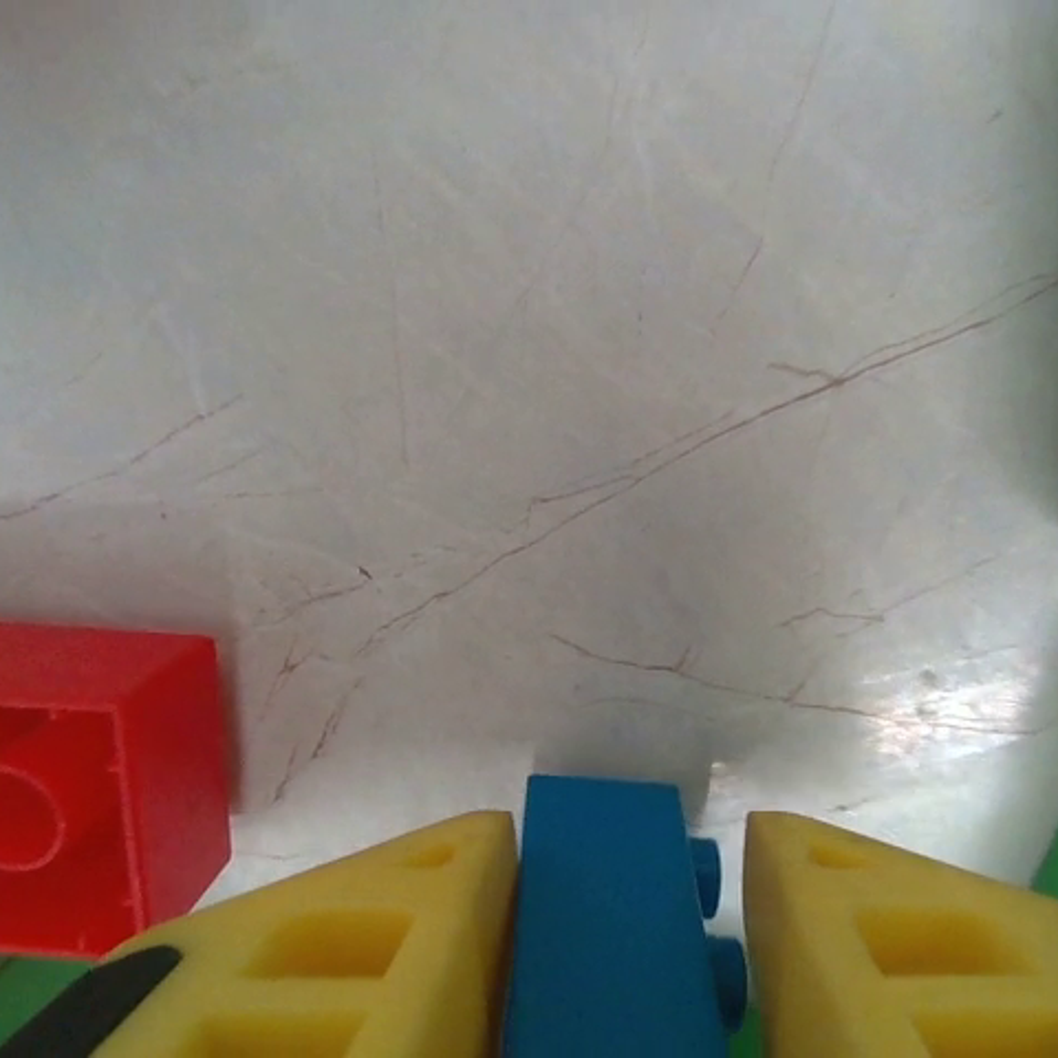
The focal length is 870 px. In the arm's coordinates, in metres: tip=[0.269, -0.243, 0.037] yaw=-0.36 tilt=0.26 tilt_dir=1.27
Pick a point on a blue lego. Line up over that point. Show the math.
Blue lego: pixel (620, 975)
Where the gripper would land: (631, 859)
Offset right in the image ≈ 0.000 m
Offset up in the image ≈ -0.002 m
Image right, in the arm's axes = (cos(yaw), sin(yaw)) = (cos(-0.36), sin(-0.36)) = (0.936, -0.352)
Image up, in the arm's axes = (-sin(yaw), cos(yaw)) = (0.352, 0.936)
Move = offset right × image right + offset up × image up = 0.000 × (0.936, -0.352) + (-0.002) × (0.352, 0.936) = (-0.001, -0.002) m
New position = tip + move = (0.269, -0.243) + (-0.001, -0.002) = (0.268, -0.245) m
Distance to move = √((-0.001)² + (-0.002)²) = 0.002 m
Already lined up (within 0.02 m)? 0.002 < 0.02, so yes
